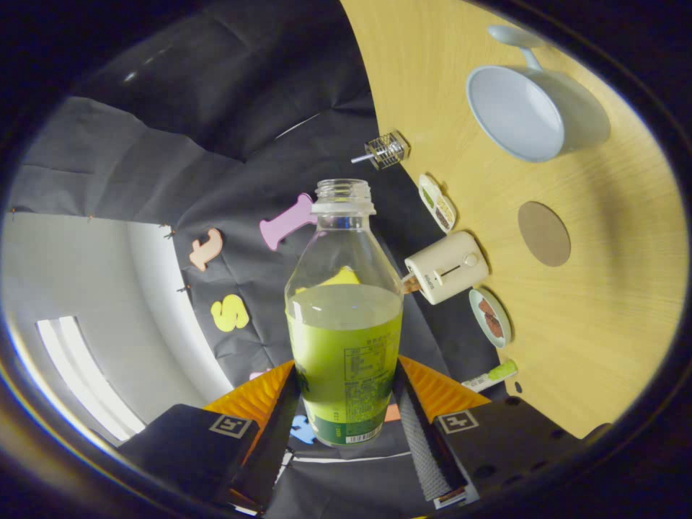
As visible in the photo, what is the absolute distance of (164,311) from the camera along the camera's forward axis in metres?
1.154

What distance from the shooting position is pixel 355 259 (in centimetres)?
10.4

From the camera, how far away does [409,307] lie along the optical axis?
30.36 inches

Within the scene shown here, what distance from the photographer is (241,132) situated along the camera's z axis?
30.06 inches

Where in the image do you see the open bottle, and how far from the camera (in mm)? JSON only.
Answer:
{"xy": [344, 317], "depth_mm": 97}

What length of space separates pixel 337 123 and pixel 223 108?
0.497 metres

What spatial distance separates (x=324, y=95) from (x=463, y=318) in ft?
3.766

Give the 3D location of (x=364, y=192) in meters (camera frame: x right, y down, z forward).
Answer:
(0.009, -0.038, 0.110)

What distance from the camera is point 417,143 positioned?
515mm

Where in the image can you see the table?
(608,303)

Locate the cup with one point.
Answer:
[532,112]

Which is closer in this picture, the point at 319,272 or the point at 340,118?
the point at 319,272

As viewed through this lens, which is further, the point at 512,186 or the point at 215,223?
the point at 215,223

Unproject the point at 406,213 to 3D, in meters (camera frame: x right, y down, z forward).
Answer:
(0.210, -0.185, 0.782)

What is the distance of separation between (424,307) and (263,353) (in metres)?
0.753

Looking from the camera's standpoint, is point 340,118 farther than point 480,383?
Yes

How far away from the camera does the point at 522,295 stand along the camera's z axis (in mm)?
400

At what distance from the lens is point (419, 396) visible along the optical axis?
8.8 centimetres

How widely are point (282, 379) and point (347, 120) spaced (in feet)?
3.474

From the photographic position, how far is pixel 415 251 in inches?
30.37
